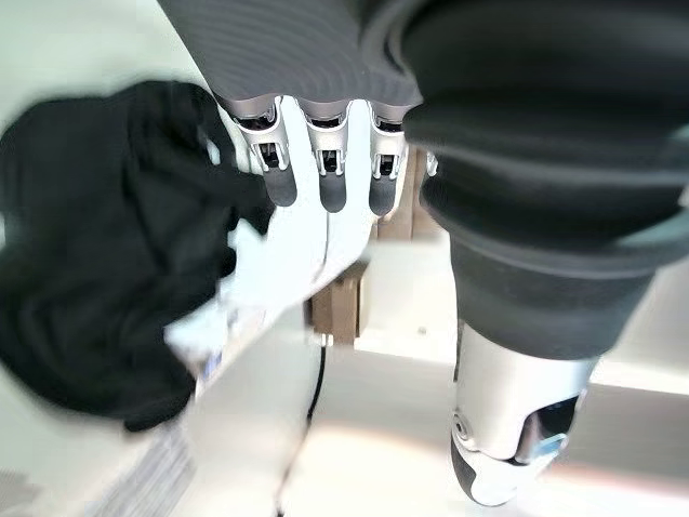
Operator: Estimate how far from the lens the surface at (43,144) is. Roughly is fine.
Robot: 10 in
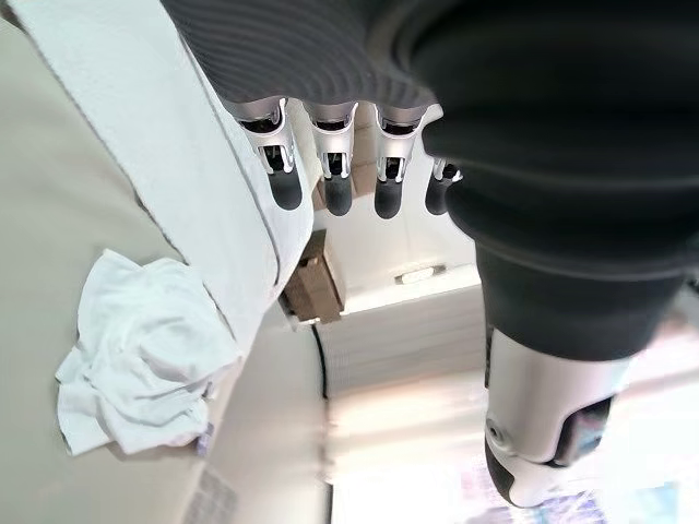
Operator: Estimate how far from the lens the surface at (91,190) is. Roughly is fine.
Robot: 14 in
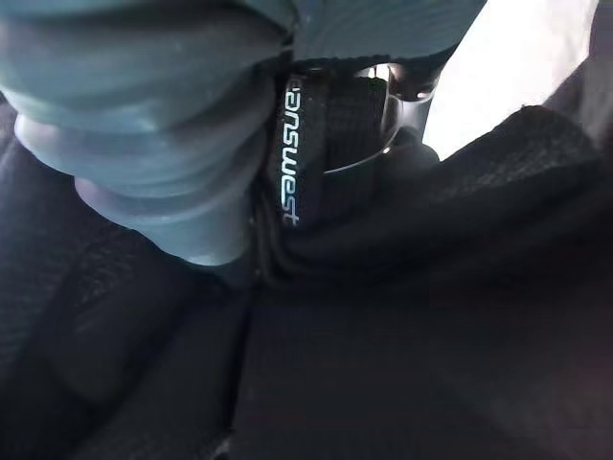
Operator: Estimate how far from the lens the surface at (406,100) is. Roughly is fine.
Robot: 3 in
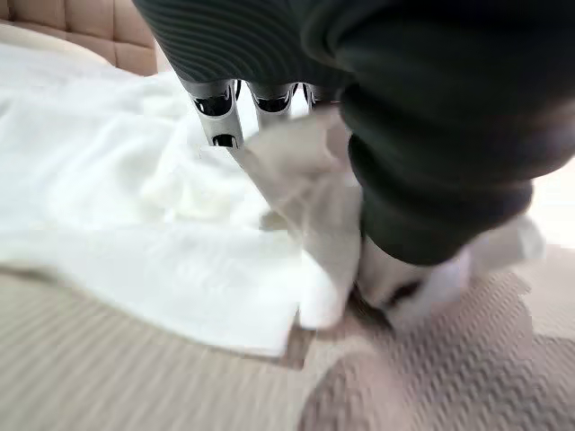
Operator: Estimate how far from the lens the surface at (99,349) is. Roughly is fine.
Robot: 3 in
